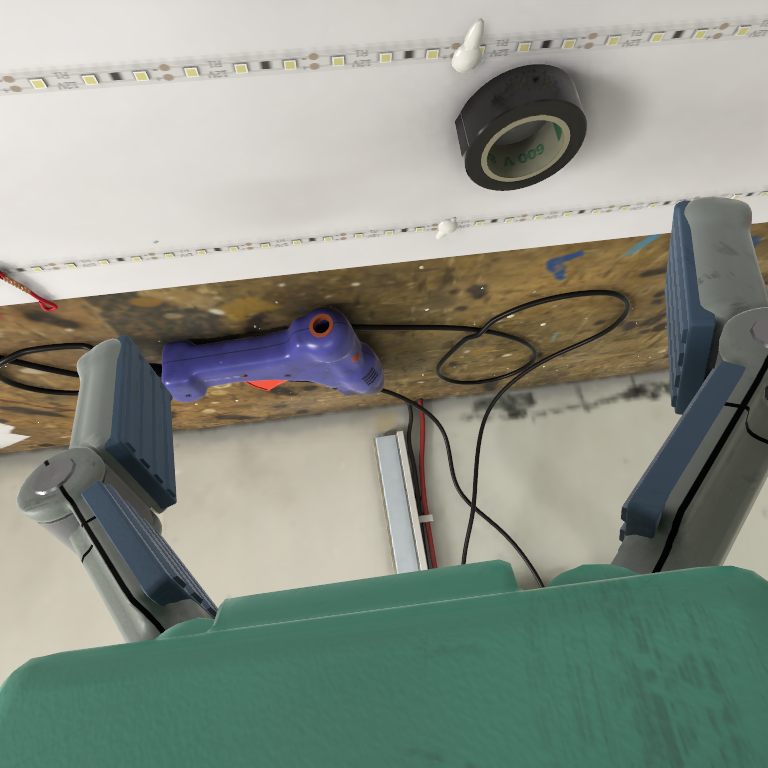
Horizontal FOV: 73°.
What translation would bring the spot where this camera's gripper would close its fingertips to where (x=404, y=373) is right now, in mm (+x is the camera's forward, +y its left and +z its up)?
(418, -20, -6)

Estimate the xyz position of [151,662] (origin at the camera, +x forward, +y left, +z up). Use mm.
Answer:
(47, 21, -25)

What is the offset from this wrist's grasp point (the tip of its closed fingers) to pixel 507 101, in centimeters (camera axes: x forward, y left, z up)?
(6.4, -4.4, 8.6)

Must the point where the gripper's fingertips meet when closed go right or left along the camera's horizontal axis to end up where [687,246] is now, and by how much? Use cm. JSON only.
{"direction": "right", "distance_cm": 5.5}

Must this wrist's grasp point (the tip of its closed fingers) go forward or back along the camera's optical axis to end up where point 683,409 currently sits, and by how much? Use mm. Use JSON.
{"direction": "back", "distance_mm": 32}

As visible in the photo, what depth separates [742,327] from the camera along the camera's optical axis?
0.077 meters

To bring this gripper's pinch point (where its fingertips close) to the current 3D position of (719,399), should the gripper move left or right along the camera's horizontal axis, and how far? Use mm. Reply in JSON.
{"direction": "right", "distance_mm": 44}

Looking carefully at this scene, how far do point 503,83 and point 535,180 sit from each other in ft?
0.157

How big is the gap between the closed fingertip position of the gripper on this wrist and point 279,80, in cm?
11.4

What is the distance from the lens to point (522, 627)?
41 mm

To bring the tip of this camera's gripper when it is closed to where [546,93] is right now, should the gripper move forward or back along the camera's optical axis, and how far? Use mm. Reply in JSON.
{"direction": "forward", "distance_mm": 62}

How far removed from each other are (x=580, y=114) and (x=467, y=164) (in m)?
0.045

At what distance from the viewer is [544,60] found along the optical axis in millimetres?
192

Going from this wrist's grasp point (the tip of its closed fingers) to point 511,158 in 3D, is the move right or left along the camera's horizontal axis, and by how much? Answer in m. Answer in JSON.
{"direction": "right", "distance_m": 0.055}

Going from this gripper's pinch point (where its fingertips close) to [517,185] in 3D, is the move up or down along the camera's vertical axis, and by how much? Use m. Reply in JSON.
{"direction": "up", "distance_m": 0.071}

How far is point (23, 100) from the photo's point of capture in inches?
6.98

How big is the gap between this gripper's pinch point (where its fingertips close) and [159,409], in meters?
0.061

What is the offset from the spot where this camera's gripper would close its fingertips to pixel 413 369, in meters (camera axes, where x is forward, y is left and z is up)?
(0.410, -0.029, -0.002)

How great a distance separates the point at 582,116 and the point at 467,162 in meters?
0.045

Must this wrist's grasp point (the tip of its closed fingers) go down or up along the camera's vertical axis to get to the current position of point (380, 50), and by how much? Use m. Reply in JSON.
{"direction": "up", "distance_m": 0.098}
